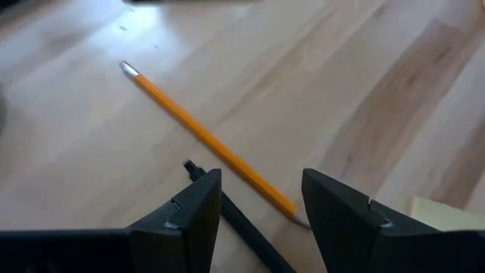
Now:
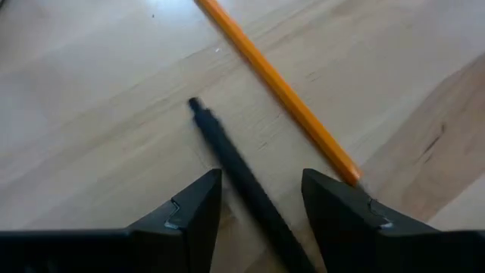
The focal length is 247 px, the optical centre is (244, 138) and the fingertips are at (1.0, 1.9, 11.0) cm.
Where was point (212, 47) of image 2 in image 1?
[173, 131]
